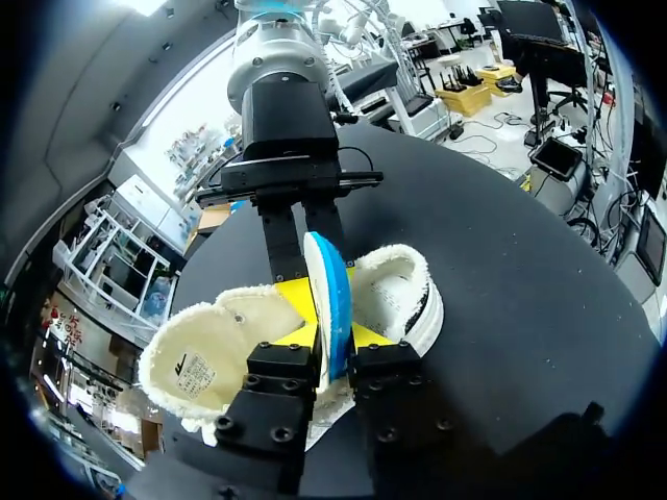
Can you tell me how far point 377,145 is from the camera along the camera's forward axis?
34.3 centimetres

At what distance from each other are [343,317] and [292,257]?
0.051 metres

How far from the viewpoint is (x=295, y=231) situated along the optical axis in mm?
132

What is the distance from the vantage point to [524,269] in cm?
12.0

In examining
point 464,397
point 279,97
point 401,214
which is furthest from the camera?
point 401,214

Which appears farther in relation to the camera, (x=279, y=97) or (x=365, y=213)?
(x=365, y=213)

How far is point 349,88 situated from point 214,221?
1089mm

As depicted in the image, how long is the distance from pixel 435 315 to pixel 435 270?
0.168 feet

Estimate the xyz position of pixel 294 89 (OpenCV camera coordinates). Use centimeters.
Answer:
(-3.0, -11.2, 12.8)

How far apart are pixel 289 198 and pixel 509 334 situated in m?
0.175

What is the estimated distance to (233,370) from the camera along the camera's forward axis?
13.0 cm

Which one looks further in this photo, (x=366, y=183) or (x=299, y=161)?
(x=366, y=183)

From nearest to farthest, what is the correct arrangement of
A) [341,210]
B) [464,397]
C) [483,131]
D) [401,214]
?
1. [464,397]
2. [401,214]
3. [341,210]
4. [483,131]

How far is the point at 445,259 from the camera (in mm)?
167

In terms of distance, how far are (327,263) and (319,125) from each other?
0.091 metres

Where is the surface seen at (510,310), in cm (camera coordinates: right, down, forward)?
(12.2, 4.6, 11.3)

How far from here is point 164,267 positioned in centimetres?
268.7

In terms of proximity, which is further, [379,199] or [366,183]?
[379,199]

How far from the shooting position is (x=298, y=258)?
12.7 cm

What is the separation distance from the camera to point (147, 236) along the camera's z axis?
107.16 inches

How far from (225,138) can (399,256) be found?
4.771 metres

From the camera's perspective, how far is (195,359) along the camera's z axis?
0.341ft

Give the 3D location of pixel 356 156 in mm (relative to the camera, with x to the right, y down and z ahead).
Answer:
(36, -150, 355)
